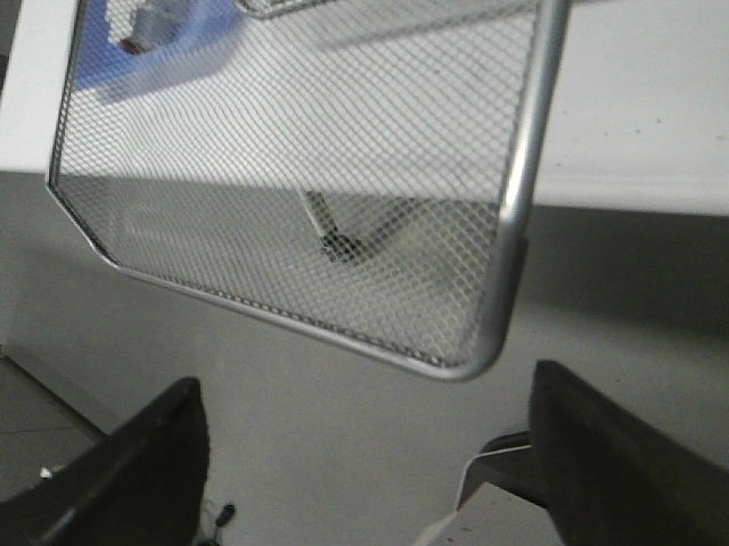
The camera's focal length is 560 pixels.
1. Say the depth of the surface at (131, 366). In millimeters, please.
1919
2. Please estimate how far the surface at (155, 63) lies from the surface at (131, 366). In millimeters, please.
1666
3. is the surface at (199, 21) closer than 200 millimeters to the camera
no
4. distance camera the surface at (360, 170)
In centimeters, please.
32.4
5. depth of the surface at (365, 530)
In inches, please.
48.5
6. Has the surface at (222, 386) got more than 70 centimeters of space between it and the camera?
yes
